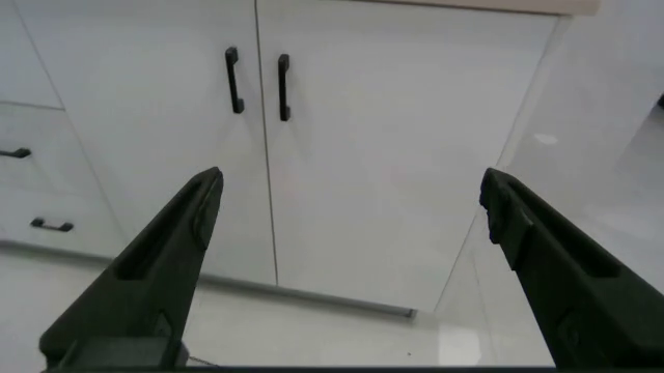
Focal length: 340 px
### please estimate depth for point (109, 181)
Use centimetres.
Approximately 72.1 centimetres.

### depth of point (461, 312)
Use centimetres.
Approximately 90.1 centimetres.

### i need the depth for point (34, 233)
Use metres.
Approximately 0.899 metres.

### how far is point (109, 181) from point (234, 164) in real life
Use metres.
Approximately 0.310 metres.

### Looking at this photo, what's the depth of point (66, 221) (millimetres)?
Approximately 837 millimetres.

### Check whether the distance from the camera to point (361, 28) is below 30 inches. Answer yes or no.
Yes.

